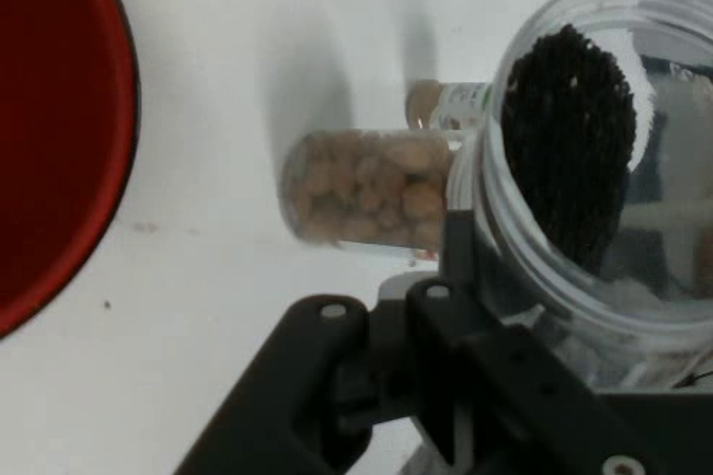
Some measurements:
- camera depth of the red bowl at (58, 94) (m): 0.300
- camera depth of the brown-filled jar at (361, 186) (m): 0.416
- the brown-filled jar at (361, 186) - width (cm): 5.5
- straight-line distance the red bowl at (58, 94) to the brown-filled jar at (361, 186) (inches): 5.9
